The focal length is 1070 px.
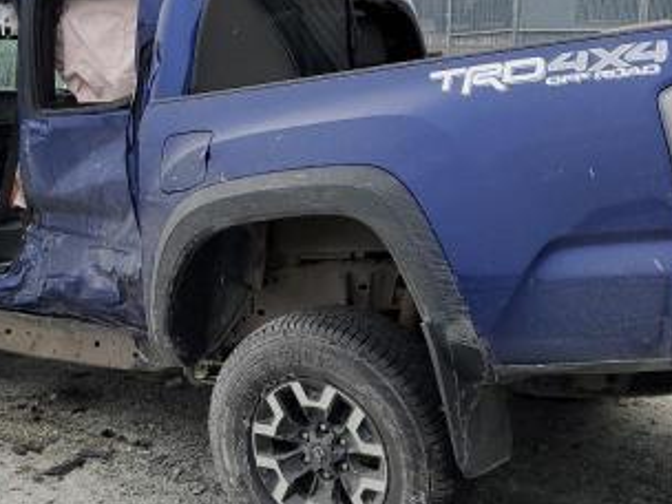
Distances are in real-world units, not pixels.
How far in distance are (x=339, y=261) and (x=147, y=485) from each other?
1180mm

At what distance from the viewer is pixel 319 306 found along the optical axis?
351cm

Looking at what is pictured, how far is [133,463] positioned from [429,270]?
70.1 inches

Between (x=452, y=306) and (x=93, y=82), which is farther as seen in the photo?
(x=93, y=82)

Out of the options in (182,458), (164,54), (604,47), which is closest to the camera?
(604,47)

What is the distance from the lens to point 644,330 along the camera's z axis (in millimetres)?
2670

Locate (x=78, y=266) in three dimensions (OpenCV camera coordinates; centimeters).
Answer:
(-93, 5, 378)

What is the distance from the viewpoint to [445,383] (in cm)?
293

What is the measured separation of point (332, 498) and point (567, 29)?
15568mm

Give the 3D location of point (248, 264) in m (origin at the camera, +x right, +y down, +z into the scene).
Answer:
(-0.29, 0.04, 3.54)

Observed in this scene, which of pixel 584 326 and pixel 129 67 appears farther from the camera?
pixel 129 67

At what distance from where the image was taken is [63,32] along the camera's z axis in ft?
12.7

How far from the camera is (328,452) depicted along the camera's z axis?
3205 mm

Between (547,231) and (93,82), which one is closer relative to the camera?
(547,231)

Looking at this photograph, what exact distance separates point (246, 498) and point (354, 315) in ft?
2.23

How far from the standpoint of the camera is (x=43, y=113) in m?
3.82

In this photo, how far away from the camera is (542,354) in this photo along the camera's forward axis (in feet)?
9.18

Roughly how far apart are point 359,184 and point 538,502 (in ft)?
4.90

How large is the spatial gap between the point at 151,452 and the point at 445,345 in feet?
5.77

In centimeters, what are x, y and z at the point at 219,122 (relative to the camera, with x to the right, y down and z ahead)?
(-36, -39, 329)

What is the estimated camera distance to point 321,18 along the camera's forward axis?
13.8 ft

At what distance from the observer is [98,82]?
12.3 ft

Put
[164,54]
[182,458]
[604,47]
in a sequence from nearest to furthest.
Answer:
[604,47] < [164,54] < [182,458]
